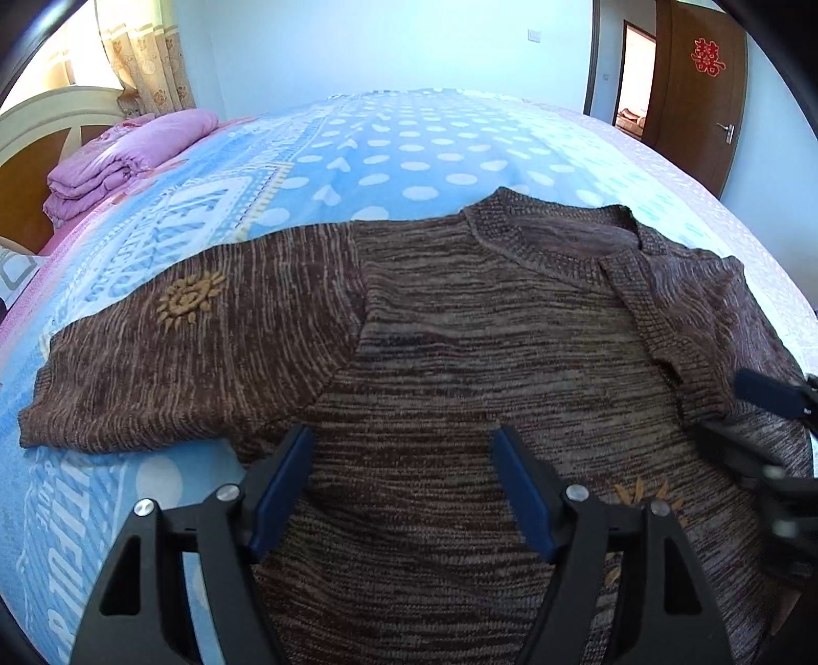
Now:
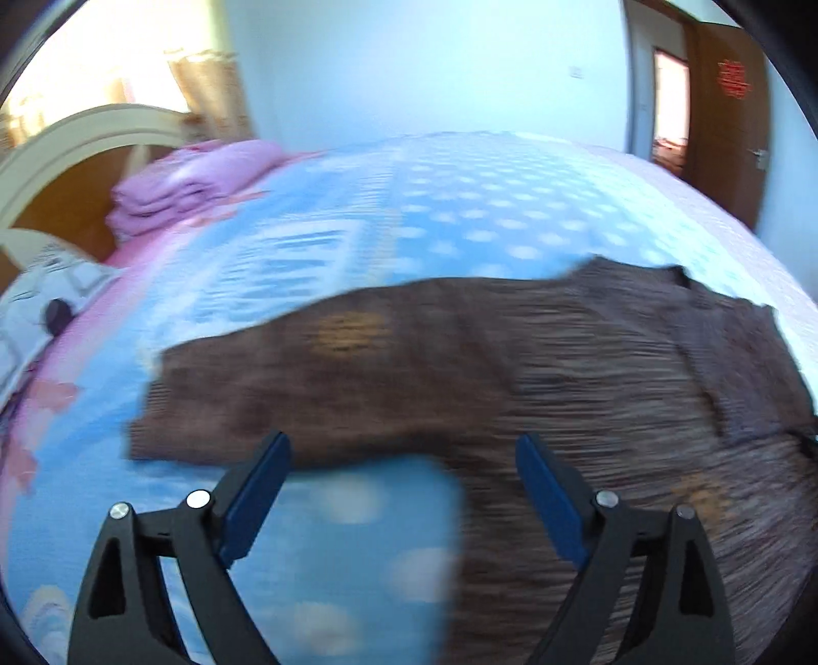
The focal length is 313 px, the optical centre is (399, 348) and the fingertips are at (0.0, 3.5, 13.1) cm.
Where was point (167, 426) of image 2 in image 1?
[45, 411]
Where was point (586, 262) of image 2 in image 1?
[490, 197]
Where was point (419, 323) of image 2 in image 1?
[263, 278]
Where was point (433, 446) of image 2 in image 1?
[234, 428]
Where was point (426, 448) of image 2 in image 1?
[226, 431]
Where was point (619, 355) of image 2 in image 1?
[523, 307]
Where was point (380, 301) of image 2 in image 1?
[231, 257]
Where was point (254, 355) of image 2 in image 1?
[113, 330]
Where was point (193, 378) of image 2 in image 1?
[66, 360]
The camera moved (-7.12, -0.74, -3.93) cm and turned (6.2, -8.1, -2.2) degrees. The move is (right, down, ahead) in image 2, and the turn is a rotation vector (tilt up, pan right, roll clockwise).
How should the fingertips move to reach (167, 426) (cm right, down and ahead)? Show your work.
In image 1: (45, 411)
Lens distortion: too large to triangulate
Depth ≈ 17.9 cm
Right of the camera ≈ -17.1 cm
Down from the camera ≈ 5.8 cm
Offset = (right, down, depth) − fingertips = (-17.1, 5.8, 17.9) − (0.0, 3.5, 13.1) = (-17.1, 2.3, 4.8) cm
Would the fingertips close on that exact spot? no
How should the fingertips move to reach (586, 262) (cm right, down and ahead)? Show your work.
In image 1: (490, 197)
Lens distortion: too large to triangulate
Depth ≈ 25.2 cm
Right of the camera ≈ 17.8 cm
Down from the camera ≈ -8.2 cm
Offset = (right, down, depth) − fingertips = (17.8, -8.2, 25.2) − (0.0, 3.5, 13.1) = (17.8, -11.7, 12.1) cm
Would the fingertips close on that exact spot? no
